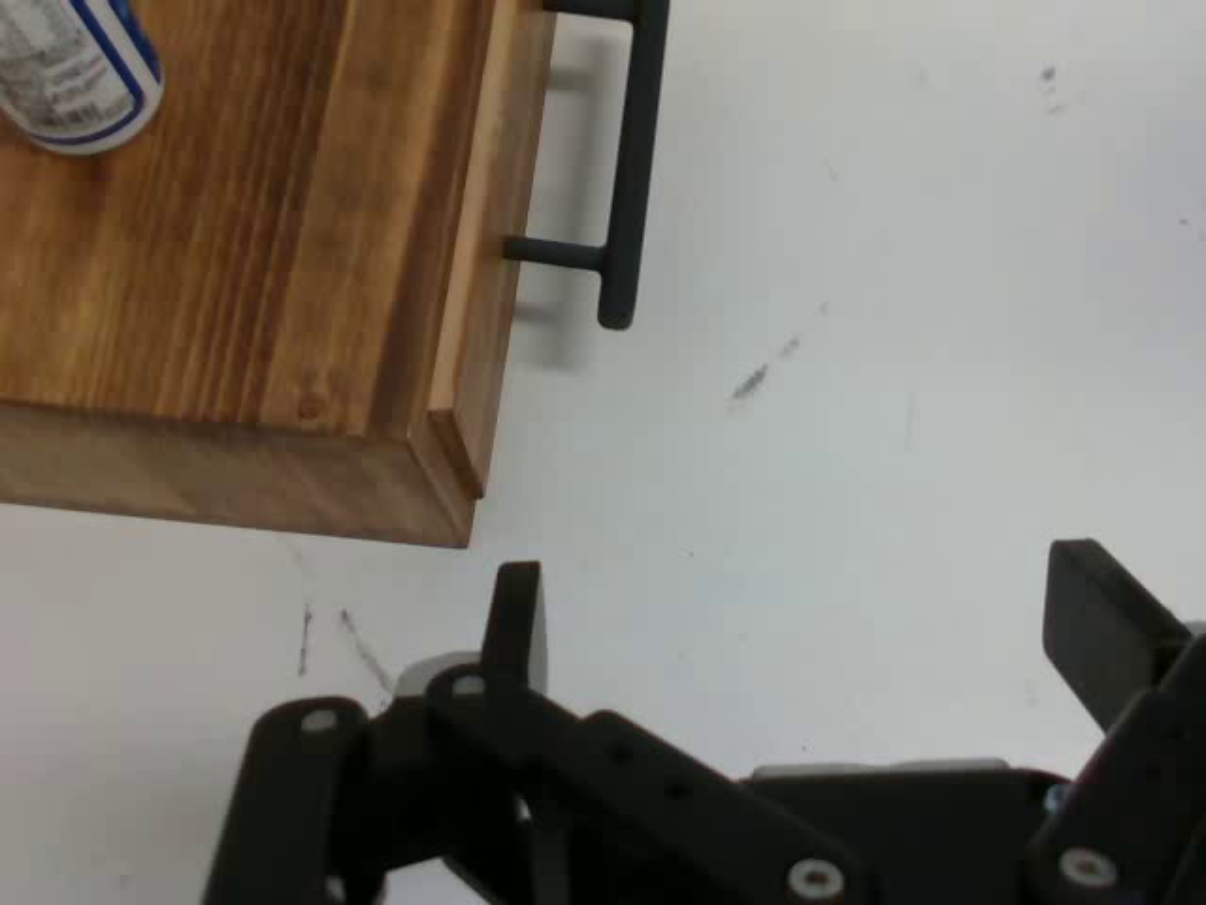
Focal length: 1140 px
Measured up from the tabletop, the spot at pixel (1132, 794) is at 35.9 cm.
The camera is 46.6 cm above the tabletop.
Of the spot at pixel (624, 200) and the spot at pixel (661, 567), the spot at pixel (624, 200) is higher.
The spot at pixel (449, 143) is 12.8 cm above the tabletop.
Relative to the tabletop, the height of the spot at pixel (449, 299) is 12.1 cm.
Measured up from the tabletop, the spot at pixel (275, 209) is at 12.9 cm.
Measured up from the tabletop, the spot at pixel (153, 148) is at 12.9 cm.
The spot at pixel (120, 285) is 12.8 cm above the tabletop.
